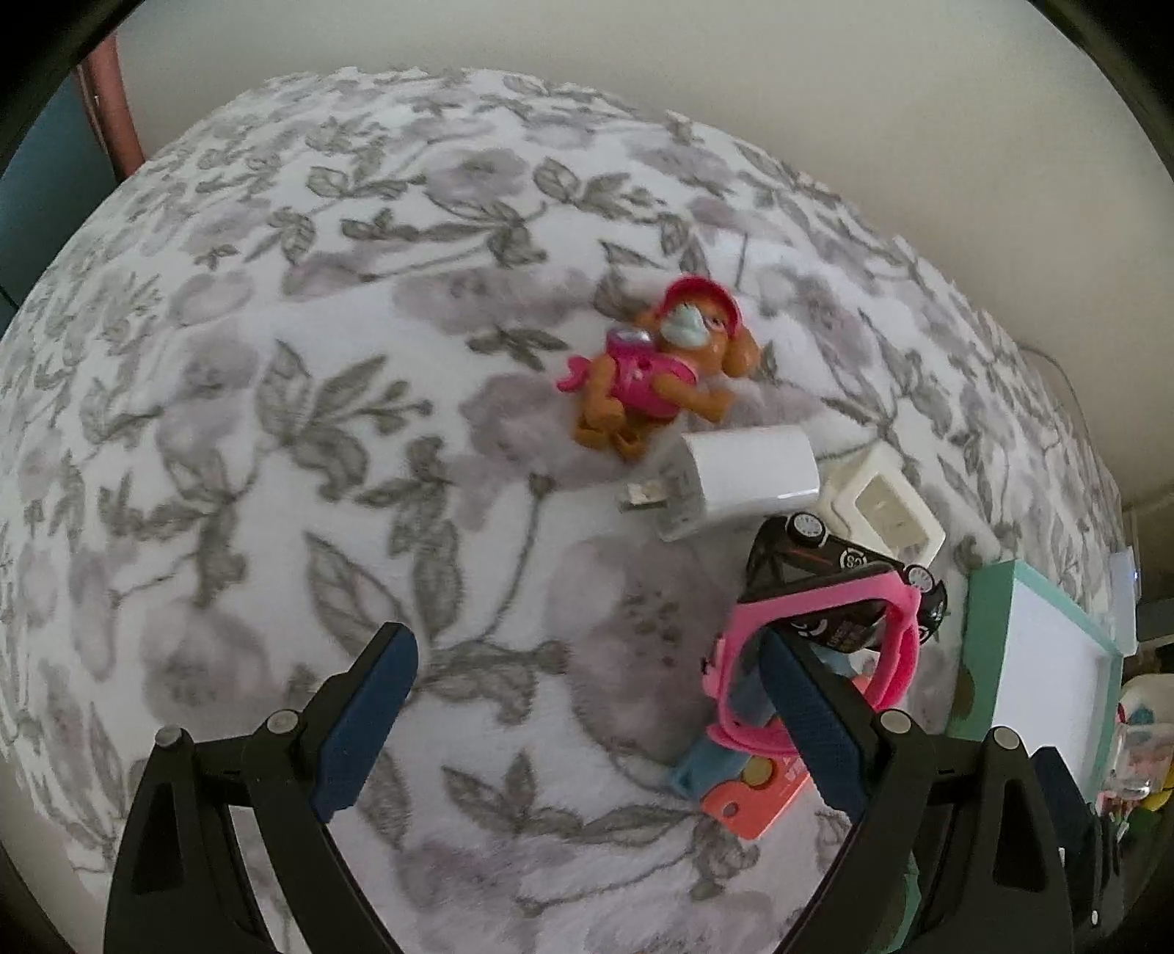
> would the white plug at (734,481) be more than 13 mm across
Yes.
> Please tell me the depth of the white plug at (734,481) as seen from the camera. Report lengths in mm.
119 mm, roughly.
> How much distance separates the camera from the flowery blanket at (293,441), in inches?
5.6 in or so.
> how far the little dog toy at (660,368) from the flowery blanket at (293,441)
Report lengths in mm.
Best guess: 137 mm.
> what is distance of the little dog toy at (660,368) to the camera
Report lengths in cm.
Around 14.6 cm.
